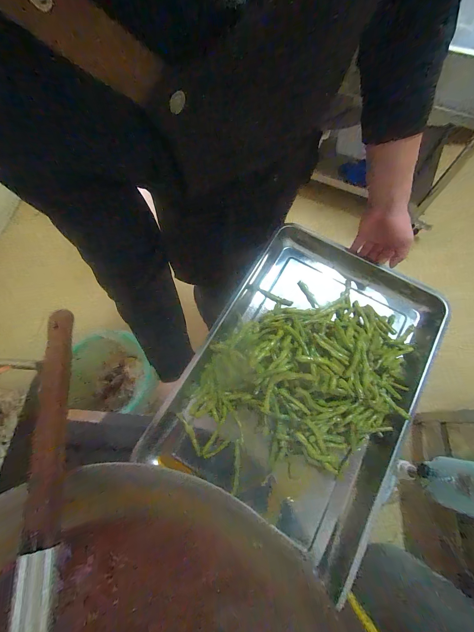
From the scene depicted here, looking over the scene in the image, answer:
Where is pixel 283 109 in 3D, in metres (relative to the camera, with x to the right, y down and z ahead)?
(0.081, -0.358, 0.442)

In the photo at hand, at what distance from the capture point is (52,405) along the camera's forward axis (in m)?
0.802

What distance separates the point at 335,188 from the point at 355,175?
1.65 inches

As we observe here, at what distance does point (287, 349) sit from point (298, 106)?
1.361ft

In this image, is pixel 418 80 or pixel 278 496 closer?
pixel 418 80

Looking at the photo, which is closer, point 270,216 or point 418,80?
point 418,80

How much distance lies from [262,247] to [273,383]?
10.94 inches

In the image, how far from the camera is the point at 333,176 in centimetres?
46.6

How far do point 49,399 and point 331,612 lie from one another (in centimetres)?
86.3

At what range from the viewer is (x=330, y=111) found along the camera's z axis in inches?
16.50

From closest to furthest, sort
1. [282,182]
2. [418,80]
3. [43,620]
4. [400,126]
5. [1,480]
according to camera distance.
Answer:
[43,620] → [418,80] → [400,126] → [282,182] → [1,480]

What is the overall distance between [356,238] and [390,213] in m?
0.078

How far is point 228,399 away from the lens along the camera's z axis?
0.478 meters

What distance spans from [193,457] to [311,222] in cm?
51.7

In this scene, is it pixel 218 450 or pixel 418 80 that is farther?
pixel 218 450

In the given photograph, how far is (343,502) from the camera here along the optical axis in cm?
42.6

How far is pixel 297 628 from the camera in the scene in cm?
35.2

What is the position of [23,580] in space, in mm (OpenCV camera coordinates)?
(-208, 258, 248)

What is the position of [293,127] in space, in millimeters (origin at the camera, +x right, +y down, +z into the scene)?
(101, -337, 453)

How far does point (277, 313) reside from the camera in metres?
0.514

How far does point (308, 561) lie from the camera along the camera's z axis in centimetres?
39.5

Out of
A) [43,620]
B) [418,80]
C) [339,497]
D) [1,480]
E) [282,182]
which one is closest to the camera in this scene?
[43,620]

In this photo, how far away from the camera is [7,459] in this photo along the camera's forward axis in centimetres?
66.5
